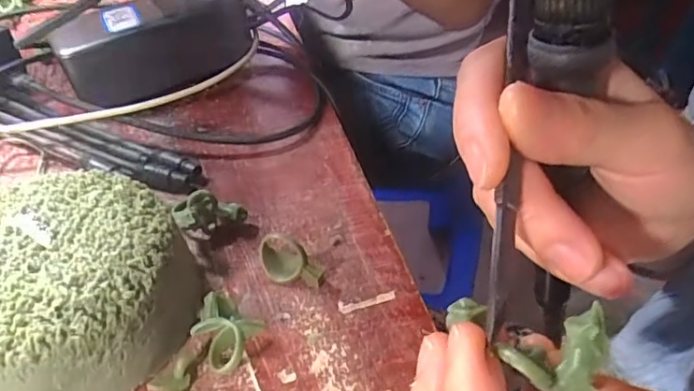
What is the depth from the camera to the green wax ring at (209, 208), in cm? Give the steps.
Opposite edges: (178, 227), (242, 205)
Actual size parallel to the image plane ≈ 3.5 cm
Apparent size = √((242 - 178)² + (227 - 205)²) = 68 px
Focal length ≈ 530 px
Depth = focal length · actual size / apparent size = 530 · 3.5 / 68 = 27.3 cm
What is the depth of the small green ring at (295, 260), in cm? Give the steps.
Opposite edges: (262, 267), (324, 267)
Actual size parallel to the image plane ≈ 3.0 cm
Apparent size = 324 - 262 = 62 px
Depth = focal length · actual size / apparent size = 530 · 3.0 / 62 = 25.6 cm
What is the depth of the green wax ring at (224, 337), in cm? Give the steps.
Opposite edges: (209, 292), (260, 332)
Actual size parallel to the image plane ≈ 2.8 cm
Apparent size = √((260 - 209)² + (332 - 292)²) = 65 px
Depth = focal length · actual size / apparent size = 530 · 2.8 / 65 = 22.8 cm
